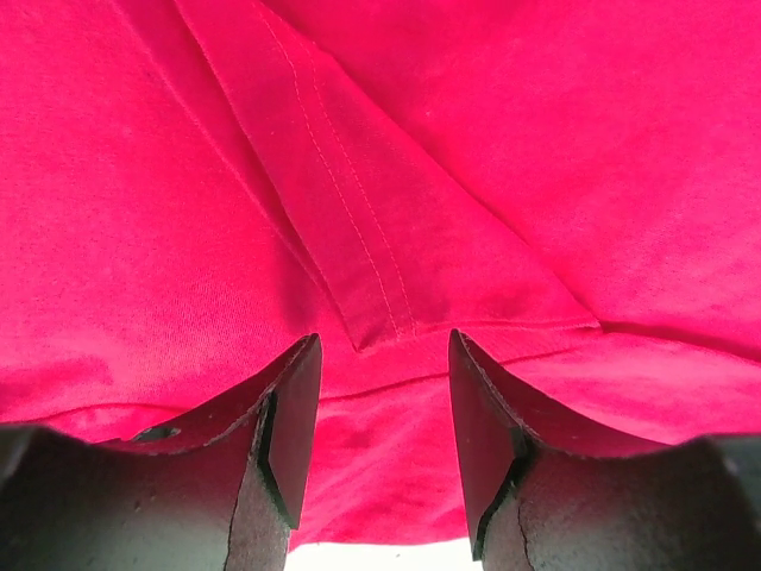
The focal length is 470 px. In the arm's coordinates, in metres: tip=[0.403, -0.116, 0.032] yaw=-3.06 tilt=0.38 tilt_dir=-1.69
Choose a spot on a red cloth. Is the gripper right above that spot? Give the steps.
Red cloth: pixel (236, 177)
Spot straight below the gripper: (379, 326)
Offset right in the image ~ -0.040 m
Offset up in the image ~ 0.052 m
Image right, in the arm's axes = (cos(yaw), sin(yaw)) = (cos(-3.06), sin(-3.06)) = (-0.997, -0.082)
Image up, in the arm's axes = (-sin(yaw), cos(yaw)) = (0.082, -0.997)
Move = offset right * image right + offset up * image up = -0.040 * (-0.997, -0.082) + 0.052 * (0.082, -0.997) = (0.044, -0.049) m
Goal = tip + move = (0.403, -0.116) + (0.044, -0.049) = (0.447, -0.165) m
Length of the move = sqrt(0.044**2 + (-0.049)**2) = 0.066 m
Lined up (within 0.02 m)? 0.066 >= 0.02, so no
